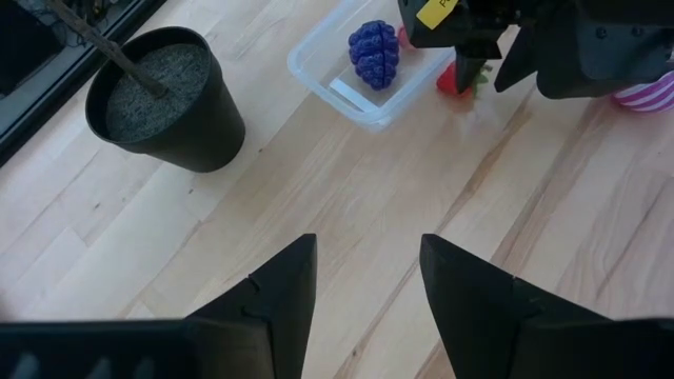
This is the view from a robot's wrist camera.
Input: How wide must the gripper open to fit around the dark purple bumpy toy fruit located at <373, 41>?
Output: It's about 45 mm across.
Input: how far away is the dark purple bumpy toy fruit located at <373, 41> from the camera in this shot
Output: I'd say 309 mm.
